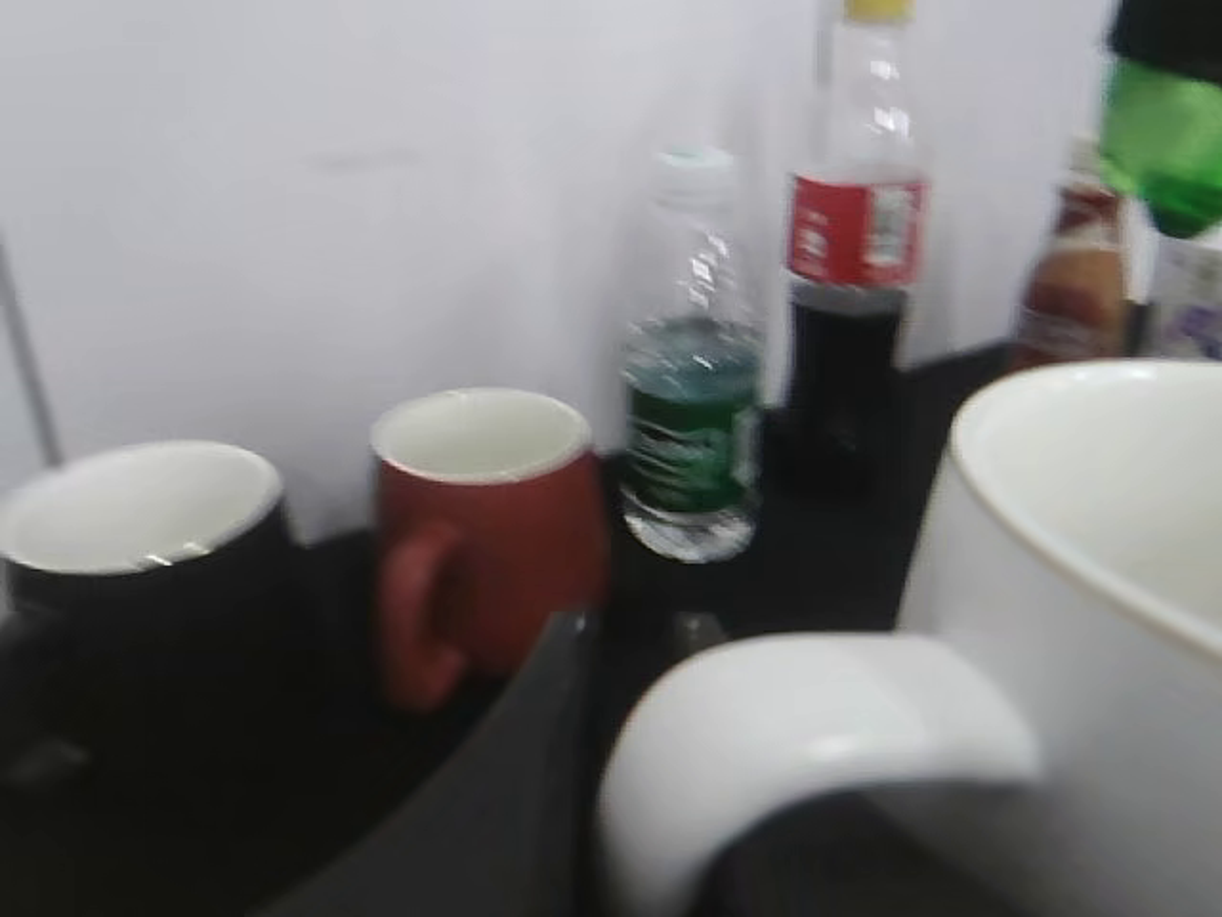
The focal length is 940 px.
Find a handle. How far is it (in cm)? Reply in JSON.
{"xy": [422, 663], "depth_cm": 29.2}
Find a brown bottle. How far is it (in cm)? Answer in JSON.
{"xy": [1075, 310], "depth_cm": 47.7}
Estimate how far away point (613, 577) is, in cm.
38.8
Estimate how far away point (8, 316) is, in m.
0.334
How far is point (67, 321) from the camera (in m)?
0.345
